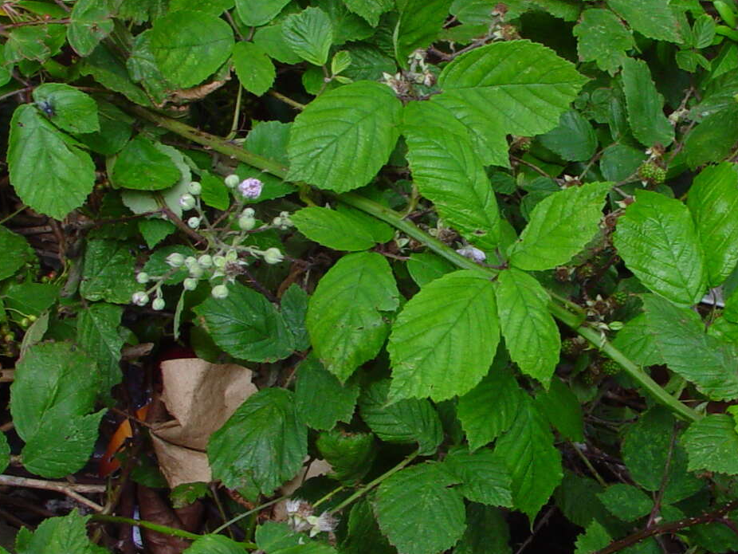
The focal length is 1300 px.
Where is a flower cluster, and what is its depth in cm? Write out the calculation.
Pixel: (221, 247)
Opposite edges: (138, 305), (286, 213)
Size in the image = √((286 - 138)² + (305 - 213)²) = 174 px
Actual size ≈ 8.2 cm
Depth = focal length × actual size / size in the image = 1300 × 8.2 / 174 = 61.3 cm
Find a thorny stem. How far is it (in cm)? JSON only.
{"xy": [661, 398], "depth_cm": 59.7}
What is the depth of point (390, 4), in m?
0.678
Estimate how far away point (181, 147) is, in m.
0.666
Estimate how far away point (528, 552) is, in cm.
77.0
